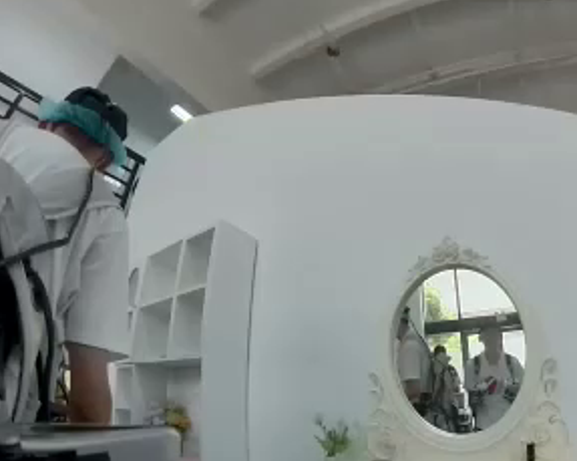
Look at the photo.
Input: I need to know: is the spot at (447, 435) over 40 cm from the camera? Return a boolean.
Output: true
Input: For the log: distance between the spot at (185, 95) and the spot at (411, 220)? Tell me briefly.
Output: Between the spot at (185, 95) and the spot at (411, 220), the distance is 484.4 cm.
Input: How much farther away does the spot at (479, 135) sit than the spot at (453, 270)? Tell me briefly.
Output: The extra depth of the spot at (479, 135) over the spot at (453, 270) is 19.3 cm.
